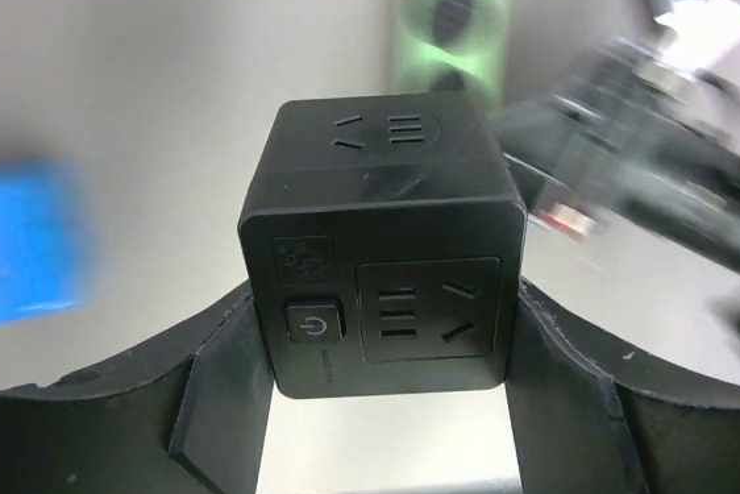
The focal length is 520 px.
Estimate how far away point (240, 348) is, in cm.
10.4
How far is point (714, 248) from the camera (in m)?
0.261
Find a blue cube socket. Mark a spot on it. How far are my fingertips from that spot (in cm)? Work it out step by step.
Where the fingertips would meet: pixel (389, 282), depth ≈ 14.9 cm
Blue cube socket: pixel (17, 240), depth ≈ 25.1 cm
Forward = object depth - fingertip depth = 25.1 - 14.9 = 10.2 cm
Right of the fingertips ≈ -18.3 cm
Down from the fingertips ≈ -0.7 cm
Distance = √(forward² + right² + down²) = √(10.2² + (-18.3)² + (-0.7)²) = 21.0 cm
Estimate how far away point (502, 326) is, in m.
0.117
